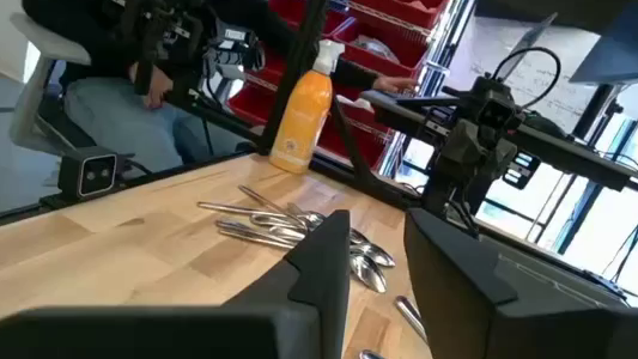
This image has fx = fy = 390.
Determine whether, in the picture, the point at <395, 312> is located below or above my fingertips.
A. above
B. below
B.
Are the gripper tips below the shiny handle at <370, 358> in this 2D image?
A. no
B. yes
A.
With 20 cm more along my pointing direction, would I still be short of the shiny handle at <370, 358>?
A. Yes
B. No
B.
